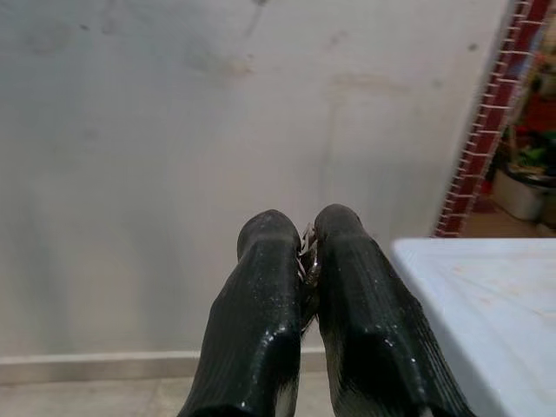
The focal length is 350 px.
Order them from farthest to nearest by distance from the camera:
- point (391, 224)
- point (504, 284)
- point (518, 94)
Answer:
point (391, 224) → point (518, 94) → point (504, 284)

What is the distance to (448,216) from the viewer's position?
2.792ft

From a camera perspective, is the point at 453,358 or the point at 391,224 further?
the point at 391,224

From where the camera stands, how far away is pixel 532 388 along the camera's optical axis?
0.223 metres

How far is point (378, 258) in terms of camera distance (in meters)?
0.070

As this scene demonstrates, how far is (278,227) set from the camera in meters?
0.085

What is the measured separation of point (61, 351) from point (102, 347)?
102 millimetres

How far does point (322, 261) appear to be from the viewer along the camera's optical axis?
0.077 metres

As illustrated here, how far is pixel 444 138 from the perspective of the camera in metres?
0.802

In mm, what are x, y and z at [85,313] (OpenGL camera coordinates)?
(-478, -274, -879)

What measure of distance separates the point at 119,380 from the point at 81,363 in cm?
10.9

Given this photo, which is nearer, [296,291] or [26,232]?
[296,291]

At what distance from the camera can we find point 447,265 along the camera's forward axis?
33.5 centimetres

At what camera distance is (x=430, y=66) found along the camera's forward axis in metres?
0.737

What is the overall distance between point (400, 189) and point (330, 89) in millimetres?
294

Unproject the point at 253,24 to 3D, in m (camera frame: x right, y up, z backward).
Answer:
(-0.043, 0.319, -0.632)

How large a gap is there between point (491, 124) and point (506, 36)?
6.84 inches

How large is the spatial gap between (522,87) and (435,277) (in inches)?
25.05

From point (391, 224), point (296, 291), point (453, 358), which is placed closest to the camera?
point (296, 291)

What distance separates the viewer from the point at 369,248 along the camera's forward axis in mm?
73

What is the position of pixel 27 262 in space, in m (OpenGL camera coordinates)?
(-0.572, -0.136, -0.808)

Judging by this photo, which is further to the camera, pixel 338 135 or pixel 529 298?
pixel 338 135

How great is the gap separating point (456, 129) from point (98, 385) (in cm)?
109.9
